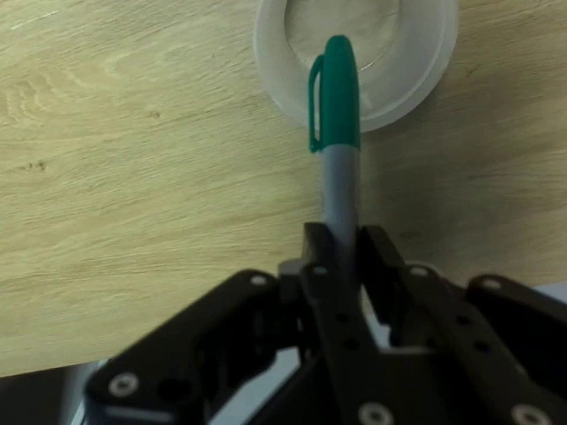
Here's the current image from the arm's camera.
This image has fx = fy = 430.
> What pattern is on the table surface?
The table surface has a wood grain pattern with a few small darker knots.
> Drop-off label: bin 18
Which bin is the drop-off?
Bin 18
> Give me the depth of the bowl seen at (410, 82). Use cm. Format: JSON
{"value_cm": 29.4}
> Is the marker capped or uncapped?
The marker has its cap on.
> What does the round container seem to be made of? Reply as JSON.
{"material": "translucent plastic"}
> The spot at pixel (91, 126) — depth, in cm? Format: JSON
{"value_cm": 37.0}
